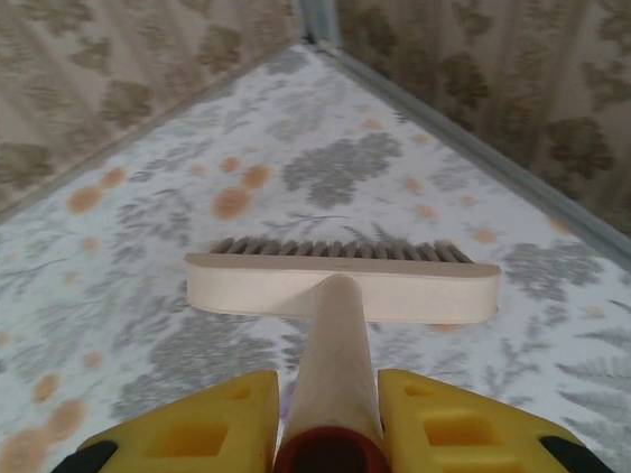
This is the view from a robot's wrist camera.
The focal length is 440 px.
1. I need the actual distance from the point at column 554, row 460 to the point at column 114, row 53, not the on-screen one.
569 mm
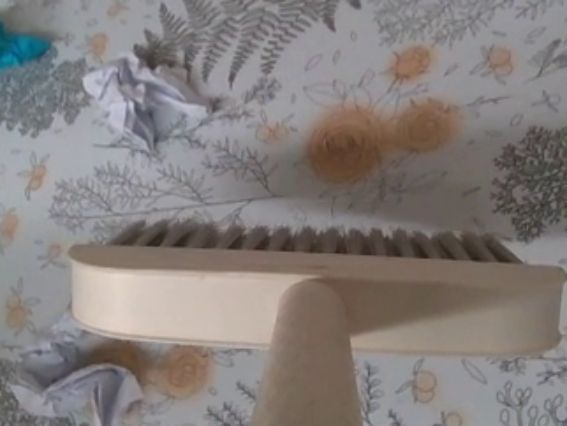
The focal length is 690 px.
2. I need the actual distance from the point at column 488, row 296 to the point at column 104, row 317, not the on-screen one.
113 mm
